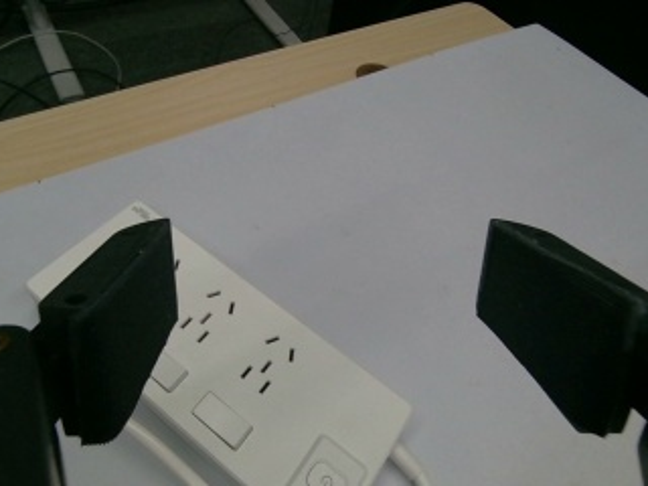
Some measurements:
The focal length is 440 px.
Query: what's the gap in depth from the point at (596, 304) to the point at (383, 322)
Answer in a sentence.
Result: The depth offset of the point at (383, 322) relative to the point at (596, 304) is 213 mm.
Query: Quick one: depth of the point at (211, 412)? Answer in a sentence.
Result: The distance from the camera to the point at (211, 412) is 219 mm.
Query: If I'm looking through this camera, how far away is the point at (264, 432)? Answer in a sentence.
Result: In this image, the depth of the point at (264, 432) is roughly 218 mm.
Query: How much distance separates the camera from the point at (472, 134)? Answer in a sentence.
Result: Seen from the camera, the point at (472, 134) lies at a depth of 418 mm.
